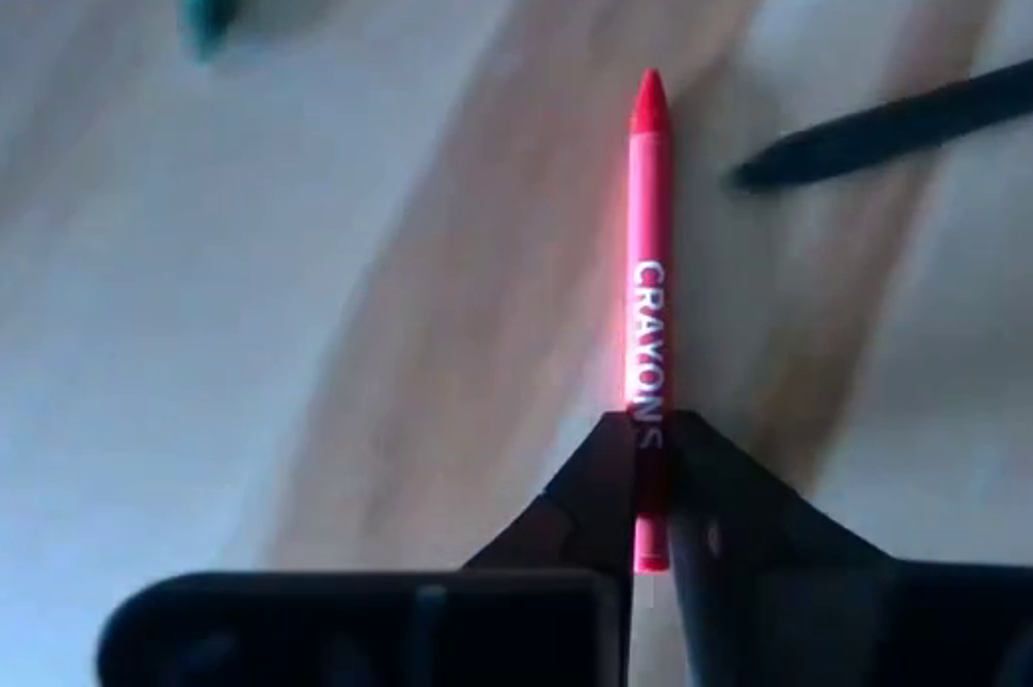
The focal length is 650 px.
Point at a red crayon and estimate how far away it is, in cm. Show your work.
Location: (650, 370)
Endpoints: (644, 572), (654, 70)
Size in the image = sqrt((654 - 644)^2 + (572 - 70)^2) = 502 px
Actual size: about 8.3 cm
Depth = focal length * actual size / size in the image = 650 * 8.3 / 502 = 10.7 cm
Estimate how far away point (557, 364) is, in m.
0.11
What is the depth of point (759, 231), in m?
0.11
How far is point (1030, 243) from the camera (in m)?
0.11
